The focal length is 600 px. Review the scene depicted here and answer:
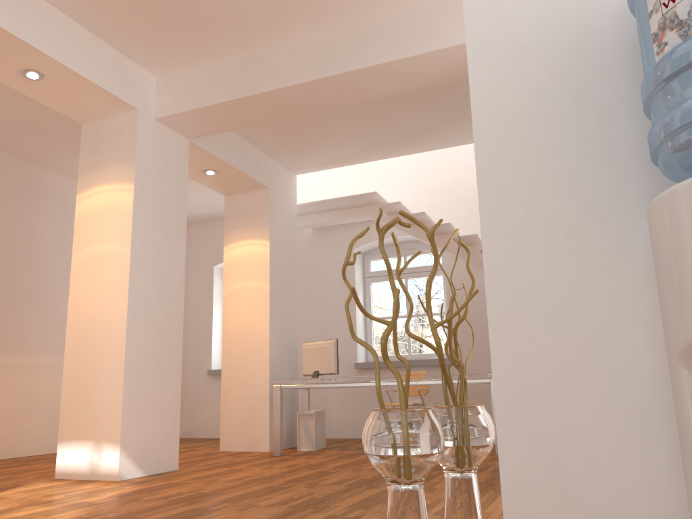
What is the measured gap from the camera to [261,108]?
513cm

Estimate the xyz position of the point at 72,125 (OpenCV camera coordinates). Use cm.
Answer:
(-285, -140, 624)

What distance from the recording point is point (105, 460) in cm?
452

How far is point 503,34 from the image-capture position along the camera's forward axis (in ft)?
4.99

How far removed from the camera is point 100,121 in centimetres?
524

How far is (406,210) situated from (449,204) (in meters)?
0.91

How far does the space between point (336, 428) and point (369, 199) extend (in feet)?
10.4

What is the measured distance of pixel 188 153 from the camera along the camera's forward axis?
18.7ft

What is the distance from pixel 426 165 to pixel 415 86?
12.1 ft

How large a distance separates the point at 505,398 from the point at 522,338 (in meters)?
0.14

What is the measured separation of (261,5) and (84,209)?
227 centimetres

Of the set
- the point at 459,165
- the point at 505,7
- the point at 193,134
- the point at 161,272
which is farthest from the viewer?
the point at 459,165

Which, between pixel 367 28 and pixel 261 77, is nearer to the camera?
pixel 367 28

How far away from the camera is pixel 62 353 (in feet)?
24.0

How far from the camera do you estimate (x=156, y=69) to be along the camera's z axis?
524 cm

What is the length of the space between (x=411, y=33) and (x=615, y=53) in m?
3.26

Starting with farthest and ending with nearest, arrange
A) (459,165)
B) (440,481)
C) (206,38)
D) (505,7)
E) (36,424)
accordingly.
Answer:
(459,165) > (36,424) > (206,38) > (440,481) > (505,7)

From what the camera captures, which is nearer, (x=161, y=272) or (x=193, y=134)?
(x=161, y=272)

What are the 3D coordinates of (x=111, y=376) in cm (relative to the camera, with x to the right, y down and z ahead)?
(-182, 91, 465)

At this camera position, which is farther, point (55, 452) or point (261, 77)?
point (55, 452)

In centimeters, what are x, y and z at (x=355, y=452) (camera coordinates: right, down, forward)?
(10, 198, 614)

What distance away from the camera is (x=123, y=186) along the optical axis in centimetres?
498

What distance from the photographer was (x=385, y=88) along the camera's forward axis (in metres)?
4.86
